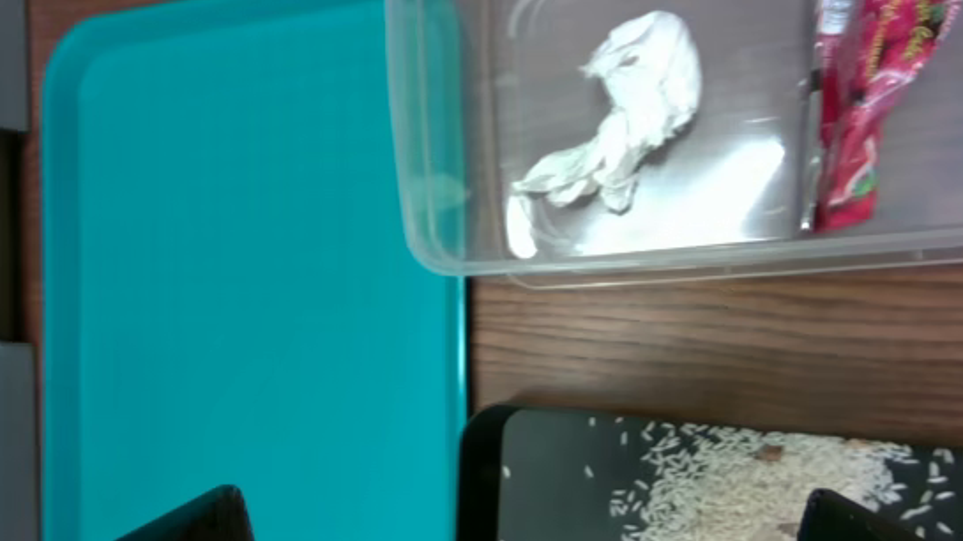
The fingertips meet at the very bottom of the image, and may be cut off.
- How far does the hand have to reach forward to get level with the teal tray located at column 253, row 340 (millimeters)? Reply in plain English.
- The fingertips would come level with the teal tray after a forward move of 247 mm.
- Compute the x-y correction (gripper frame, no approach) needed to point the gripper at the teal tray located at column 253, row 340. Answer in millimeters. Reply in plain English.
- The in-plane displacement from the gripper axis to the teal tray located at column 253, row 340 amounts to 171 mm left and 96 mm down.
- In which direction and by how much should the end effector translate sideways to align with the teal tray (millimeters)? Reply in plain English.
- The off-center distance of the teal tray from the gripper centerline is 171 mm left.
